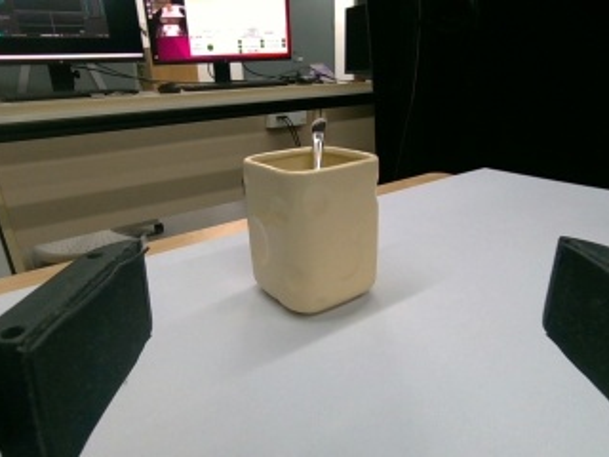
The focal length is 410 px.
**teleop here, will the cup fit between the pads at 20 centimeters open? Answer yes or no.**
yes

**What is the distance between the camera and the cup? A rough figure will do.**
approx. 27 centimeters

